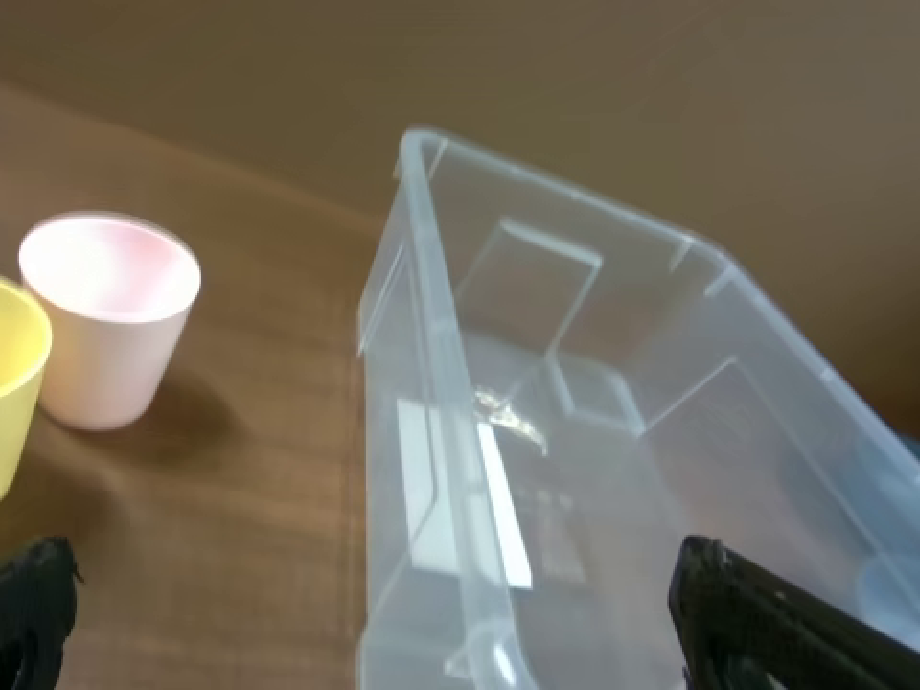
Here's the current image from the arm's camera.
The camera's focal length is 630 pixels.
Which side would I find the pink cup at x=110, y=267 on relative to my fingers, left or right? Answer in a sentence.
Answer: To bring the tool in line with the pink cup at x=110, y=267, nudge it left.
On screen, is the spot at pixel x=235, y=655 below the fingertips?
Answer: Yes.
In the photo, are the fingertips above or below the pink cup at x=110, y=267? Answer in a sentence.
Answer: The fingertips appear below the pink cup at x=110, y=267 in the photo.
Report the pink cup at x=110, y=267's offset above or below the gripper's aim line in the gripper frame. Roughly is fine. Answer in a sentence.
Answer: For the arm to point straight at the pink cup at x=110, y=267, its up/down shift in the gripper's own frame is 3 cm down.
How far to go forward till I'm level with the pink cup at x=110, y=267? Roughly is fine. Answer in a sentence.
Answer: Projected onto the approach axis, the distance from the fingertips to the pink cup at x=110, y=267 comes to 23 cm.
